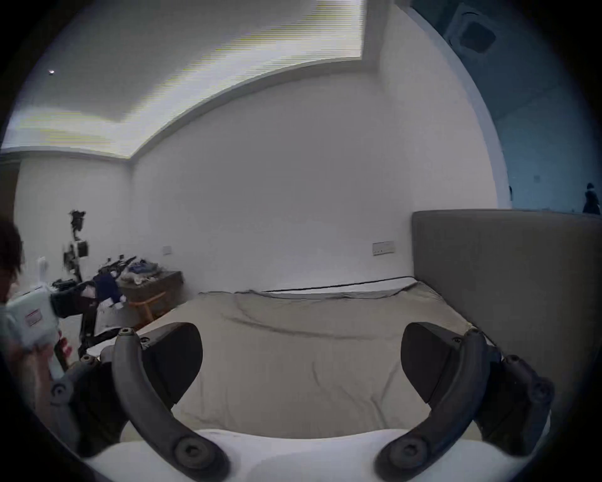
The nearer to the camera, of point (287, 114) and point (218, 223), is point (287, 114).
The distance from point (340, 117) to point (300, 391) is 172 centimeters.
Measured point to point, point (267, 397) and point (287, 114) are 182 centimeters apart.
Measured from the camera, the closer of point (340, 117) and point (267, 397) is point (267, 397).
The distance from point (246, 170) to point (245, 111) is 60 centimeters.
